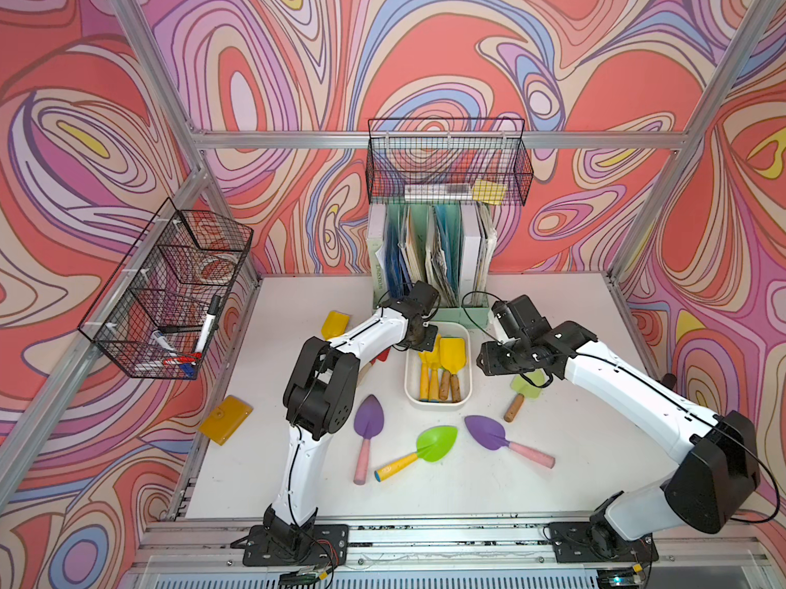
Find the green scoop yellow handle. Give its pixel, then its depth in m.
(433, 444), 0.878 m
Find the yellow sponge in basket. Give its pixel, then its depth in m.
(485, 190), 0.927 m
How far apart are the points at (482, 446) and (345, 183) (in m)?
0.762
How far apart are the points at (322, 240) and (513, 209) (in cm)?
58.4
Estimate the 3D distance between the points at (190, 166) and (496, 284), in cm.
90.9
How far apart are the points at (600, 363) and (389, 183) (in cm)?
73.1
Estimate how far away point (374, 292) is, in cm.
106.9
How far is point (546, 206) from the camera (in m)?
1.087
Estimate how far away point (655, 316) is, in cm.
106.5
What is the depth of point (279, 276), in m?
1.262
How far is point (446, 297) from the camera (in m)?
1.067
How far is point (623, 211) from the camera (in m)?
1.100
